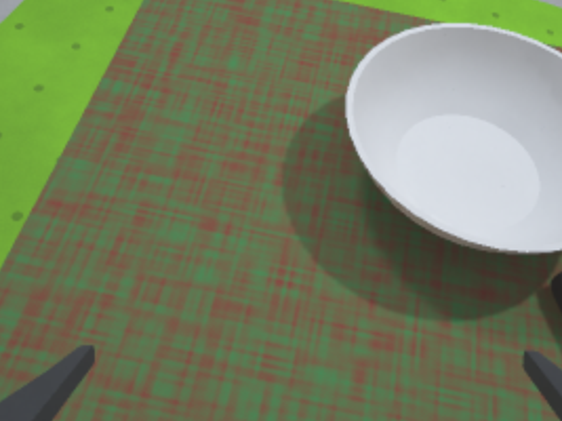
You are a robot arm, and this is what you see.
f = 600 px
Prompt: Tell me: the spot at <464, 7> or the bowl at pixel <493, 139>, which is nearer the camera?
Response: the bowl at pixel <493, 139>

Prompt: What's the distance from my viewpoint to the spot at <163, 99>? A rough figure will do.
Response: 31 cm

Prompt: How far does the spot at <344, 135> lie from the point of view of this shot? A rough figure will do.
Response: 31 cm

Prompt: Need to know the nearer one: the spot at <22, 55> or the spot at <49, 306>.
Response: the spot at <49, 306>

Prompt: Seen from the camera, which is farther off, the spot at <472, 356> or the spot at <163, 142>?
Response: the spot at <163, 142>

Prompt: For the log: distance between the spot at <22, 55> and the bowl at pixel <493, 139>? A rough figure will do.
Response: 25 cm

